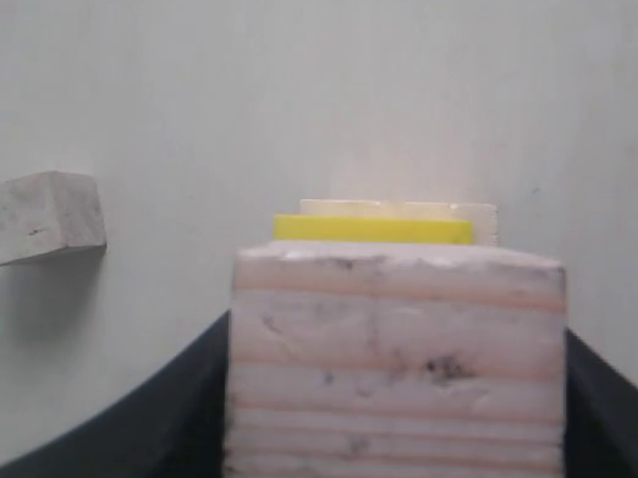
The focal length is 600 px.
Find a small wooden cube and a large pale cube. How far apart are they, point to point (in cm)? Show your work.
Small wooden cube: at (50, 209), depth ≈ 28.5 cm
Large pale cube: at (397, 368), depth ≈ 8.4 cm
Difference across the image ≈ 16.1 cm
Depth difference = 28.5 - 8.4 = 20.1 cm
Straight-line distance = √(difference across the image² + depth difference²) = √(16.1² + 20.1²) = 25.8 cm
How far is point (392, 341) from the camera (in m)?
0.085
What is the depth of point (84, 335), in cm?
31.8
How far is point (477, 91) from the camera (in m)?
0.320
